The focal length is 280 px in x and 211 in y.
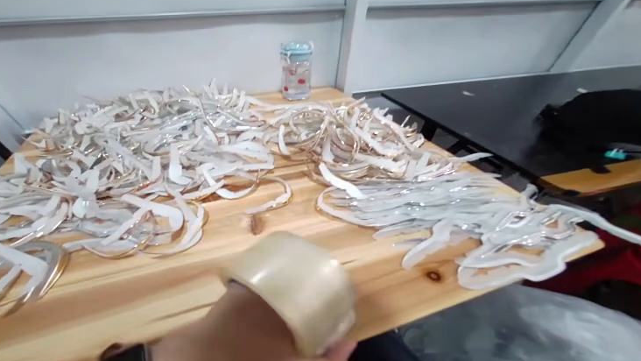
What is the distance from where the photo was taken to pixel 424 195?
0.407 metres

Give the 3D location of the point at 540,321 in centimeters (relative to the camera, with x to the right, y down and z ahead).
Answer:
(46.5, 39.9, 68.9)

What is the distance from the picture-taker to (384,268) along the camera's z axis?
326 mm

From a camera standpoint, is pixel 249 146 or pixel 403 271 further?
pixel 249 146

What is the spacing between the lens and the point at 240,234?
1.145 ft

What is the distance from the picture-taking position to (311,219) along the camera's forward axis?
14.86 inches

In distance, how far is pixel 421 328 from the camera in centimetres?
87.7

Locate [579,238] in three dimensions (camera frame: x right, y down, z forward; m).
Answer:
(0.311, 0.091, 0.383)

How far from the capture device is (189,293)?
281 millimetres

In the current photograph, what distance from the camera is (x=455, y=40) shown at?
2.787 ft

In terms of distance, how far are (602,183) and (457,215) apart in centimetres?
32.3

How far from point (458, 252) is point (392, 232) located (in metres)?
0.075

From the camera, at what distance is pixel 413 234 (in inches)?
14.36

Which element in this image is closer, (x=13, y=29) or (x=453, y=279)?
(x=453, y=279)

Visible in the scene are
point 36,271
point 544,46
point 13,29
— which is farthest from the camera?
point 544,46

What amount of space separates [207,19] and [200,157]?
483 millimetres

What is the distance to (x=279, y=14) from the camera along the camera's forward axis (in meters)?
0.632

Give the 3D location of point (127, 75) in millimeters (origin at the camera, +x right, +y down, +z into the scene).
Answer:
(-468, -340, 596)

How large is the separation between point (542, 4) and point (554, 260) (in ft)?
3.431

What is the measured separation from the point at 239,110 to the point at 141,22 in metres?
0.341

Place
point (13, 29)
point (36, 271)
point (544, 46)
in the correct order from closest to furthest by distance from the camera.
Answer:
point (36, 271) → point (13, 29) → point (544, 46)

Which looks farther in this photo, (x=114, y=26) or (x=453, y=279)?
(x=114, y=26)

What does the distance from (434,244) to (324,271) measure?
0.626 ft
